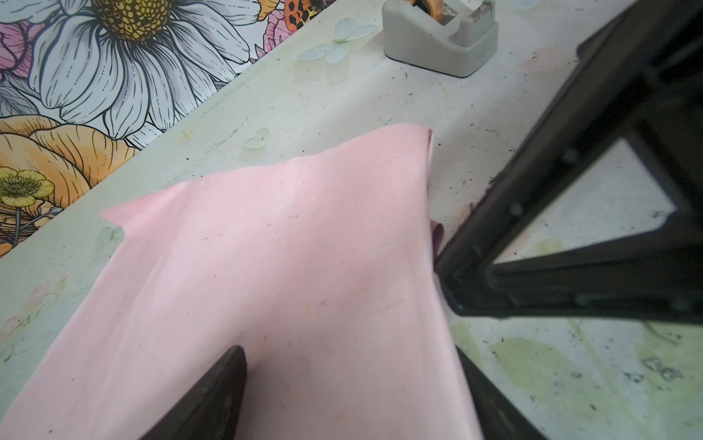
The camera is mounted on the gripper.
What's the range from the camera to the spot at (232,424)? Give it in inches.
Roughly 3.3 in

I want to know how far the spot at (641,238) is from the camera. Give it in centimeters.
Roughly 7.1 cm

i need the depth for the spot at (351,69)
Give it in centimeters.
Roughly 32.1 cm

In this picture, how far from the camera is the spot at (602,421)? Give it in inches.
Roughly 4.8 in

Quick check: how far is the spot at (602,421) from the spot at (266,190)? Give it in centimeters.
Roughly 18.9 cm

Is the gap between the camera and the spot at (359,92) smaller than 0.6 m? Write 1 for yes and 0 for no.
1

